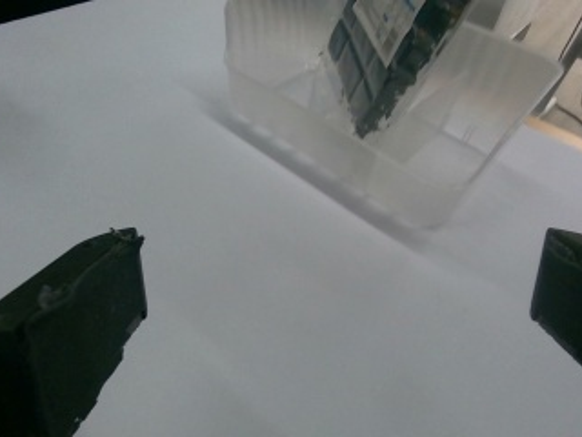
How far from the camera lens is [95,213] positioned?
283mm

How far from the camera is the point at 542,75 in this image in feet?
0.944

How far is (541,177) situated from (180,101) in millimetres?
332

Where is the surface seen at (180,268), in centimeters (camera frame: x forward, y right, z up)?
(25.9, -7.1, -3.2)

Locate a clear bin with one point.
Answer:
[426,155]

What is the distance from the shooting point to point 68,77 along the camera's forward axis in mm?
386

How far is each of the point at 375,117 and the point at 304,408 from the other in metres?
0.203

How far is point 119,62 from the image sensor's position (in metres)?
0.408

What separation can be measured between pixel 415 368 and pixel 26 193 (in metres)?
0.290

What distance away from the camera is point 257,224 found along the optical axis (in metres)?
0.284

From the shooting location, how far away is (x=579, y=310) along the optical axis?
0.072m

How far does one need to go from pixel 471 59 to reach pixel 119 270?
1.092 feet

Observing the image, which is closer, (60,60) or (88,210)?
(88,210)

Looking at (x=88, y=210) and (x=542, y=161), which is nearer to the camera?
(x=88, y=210)

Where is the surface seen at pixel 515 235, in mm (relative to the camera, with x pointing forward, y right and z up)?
(291, 169, -13)

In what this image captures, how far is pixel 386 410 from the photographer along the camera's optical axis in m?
0.208

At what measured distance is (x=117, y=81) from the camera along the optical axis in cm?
38.7

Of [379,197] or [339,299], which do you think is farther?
[379,197]
